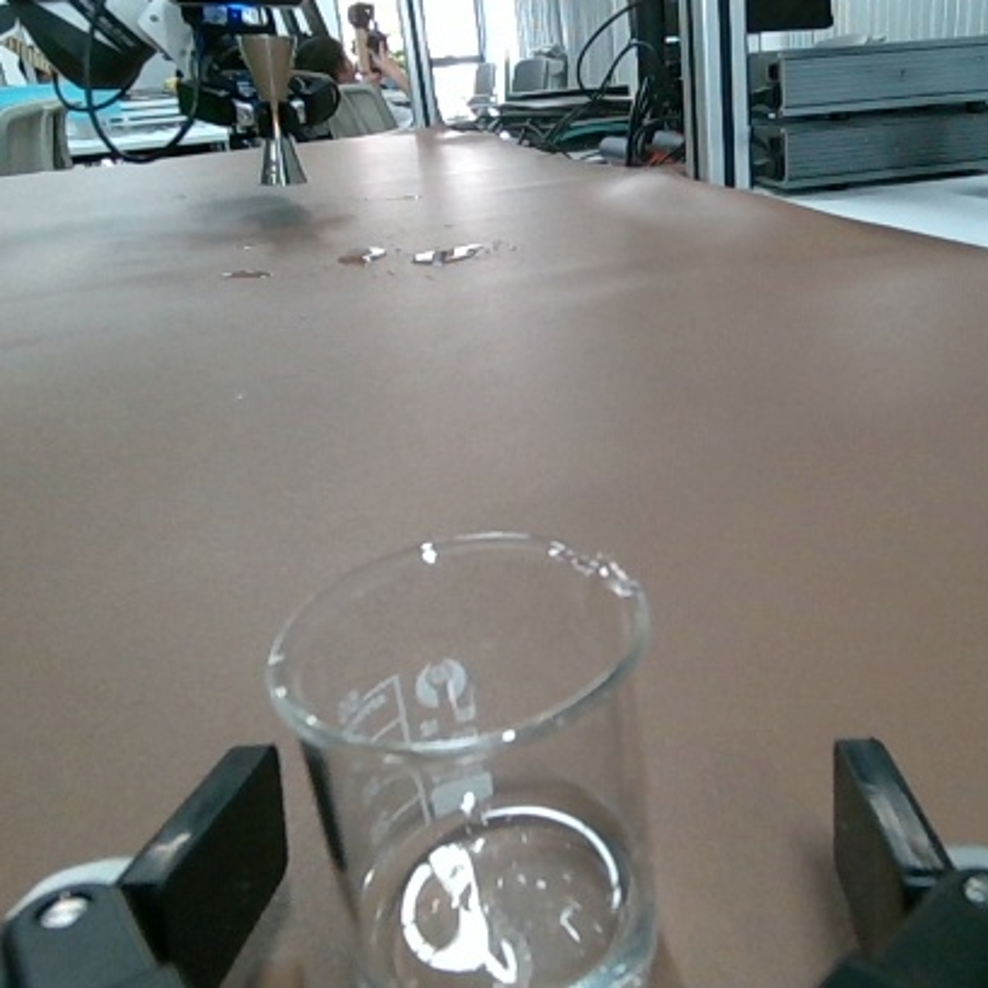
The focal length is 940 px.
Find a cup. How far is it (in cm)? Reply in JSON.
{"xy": [455, 684], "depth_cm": 19.8}
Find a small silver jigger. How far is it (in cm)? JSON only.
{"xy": [266, 51], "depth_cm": 77.2}
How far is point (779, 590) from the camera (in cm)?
22.7
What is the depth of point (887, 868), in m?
0.12
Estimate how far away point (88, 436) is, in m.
0.36
